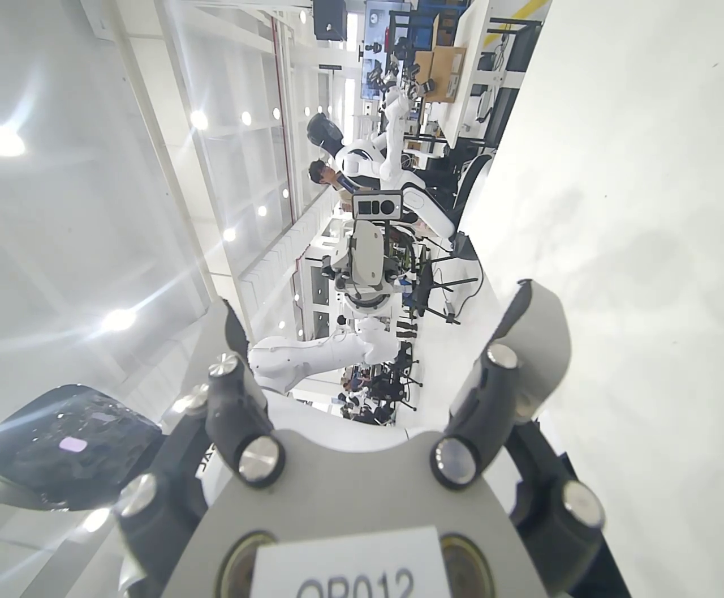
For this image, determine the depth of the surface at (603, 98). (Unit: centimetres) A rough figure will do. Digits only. 25
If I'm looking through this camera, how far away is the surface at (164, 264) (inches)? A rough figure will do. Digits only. 132
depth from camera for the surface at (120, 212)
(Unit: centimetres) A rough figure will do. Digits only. 271
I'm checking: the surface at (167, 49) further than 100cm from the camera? Yes.
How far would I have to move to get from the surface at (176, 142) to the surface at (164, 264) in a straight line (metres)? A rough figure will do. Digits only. 1.53
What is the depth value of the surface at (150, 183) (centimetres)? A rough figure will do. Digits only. 295
